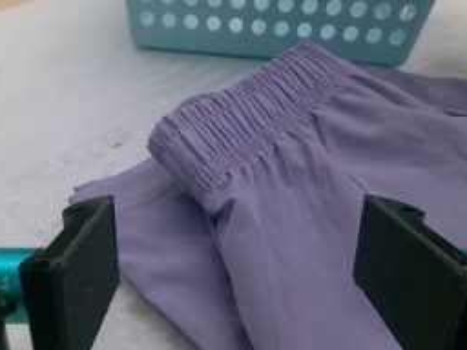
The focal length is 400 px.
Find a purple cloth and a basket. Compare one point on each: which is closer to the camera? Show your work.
Purple cloth: pixel (354, 139), depth ≈ 19.2 cm
Basket: pixel (367, 30), depth ≈ 26.0 cm
Compare the depths: 19.2 < 26.0
Answer: purple cloth
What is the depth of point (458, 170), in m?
0.186
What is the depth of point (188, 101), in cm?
19.1
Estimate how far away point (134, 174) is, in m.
0.188
